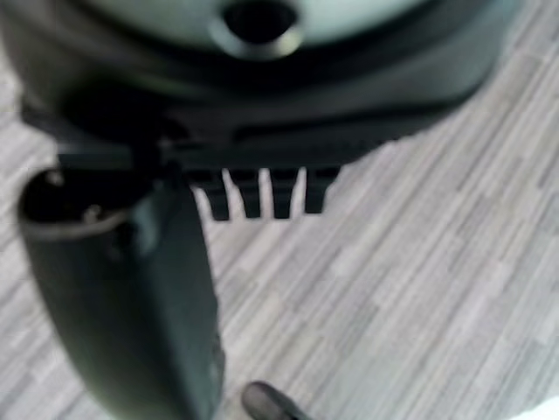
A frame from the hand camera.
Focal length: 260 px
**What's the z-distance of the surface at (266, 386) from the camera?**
22 in.

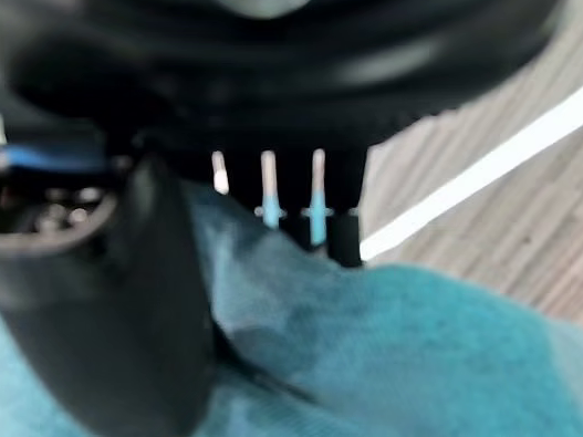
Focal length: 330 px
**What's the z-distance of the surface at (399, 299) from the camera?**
4 in.

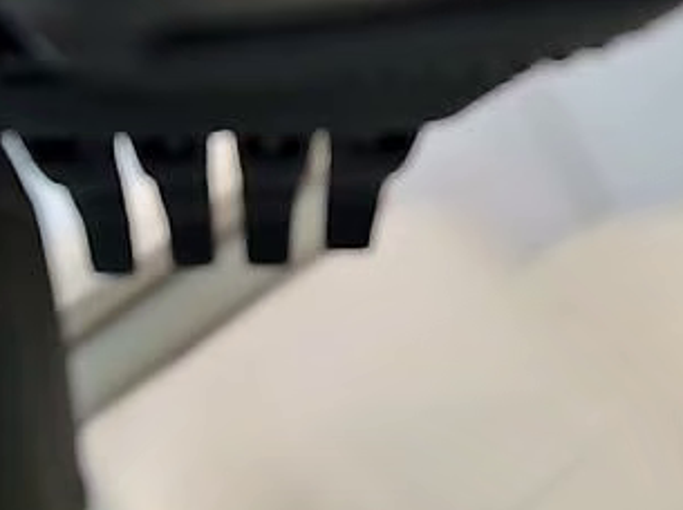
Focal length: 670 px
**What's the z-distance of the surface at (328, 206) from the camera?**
5 in.

